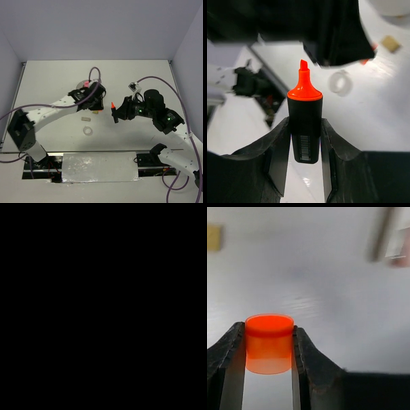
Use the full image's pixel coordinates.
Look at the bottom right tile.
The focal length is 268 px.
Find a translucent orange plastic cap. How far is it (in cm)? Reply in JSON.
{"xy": [268, 351], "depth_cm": 13.5}
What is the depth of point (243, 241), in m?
0.243
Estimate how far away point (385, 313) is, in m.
0.308
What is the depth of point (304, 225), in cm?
25.2
